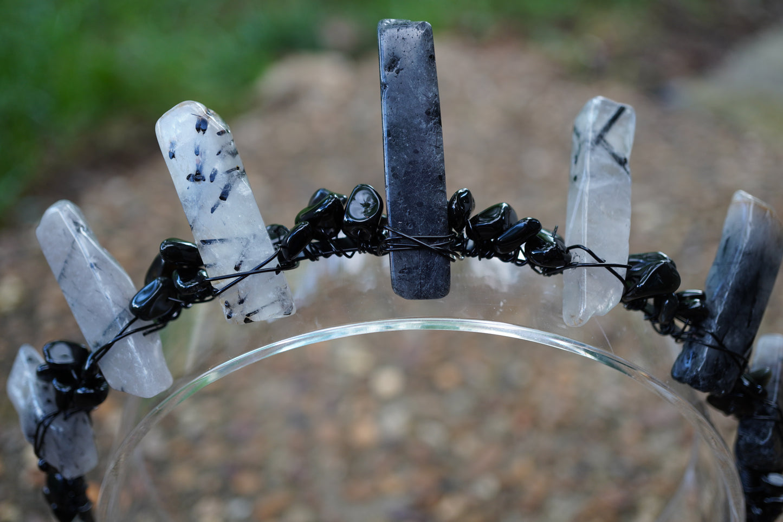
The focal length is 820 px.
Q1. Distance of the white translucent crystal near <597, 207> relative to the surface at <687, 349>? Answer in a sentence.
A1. That's roughly 34 mm.

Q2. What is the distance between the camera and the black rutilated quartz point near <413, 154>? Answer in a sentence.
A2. The camera is 148 mm from the black rutilated quartz point near <413, 154>.

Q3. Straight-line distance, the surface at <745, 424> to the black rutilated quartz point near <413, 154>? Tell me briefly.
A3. Around 91 mm.

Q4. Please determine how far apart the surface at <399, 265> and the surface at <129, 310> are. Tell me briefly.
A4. Looks like 53 mm.

